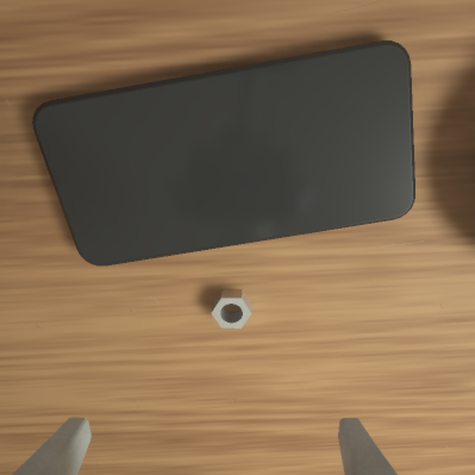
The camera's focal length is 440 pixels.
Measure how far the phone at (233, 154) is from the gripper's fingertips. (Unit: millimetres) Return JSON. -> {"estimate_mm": 102}
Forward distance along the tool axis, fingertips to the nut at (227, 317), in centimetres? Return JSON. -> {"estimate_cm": 9.1}
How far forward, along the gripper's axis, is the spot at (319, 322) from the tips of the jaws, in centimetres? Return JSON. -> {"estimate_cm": 9.5}
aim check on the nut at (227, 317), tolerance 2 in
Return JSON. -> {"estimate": true}
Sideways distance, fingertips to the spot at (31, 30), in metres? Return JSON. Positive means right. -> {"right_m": -0.073}
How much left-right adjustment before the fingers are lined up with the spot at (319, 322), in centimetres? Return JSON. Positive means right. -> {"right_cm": 4.1}
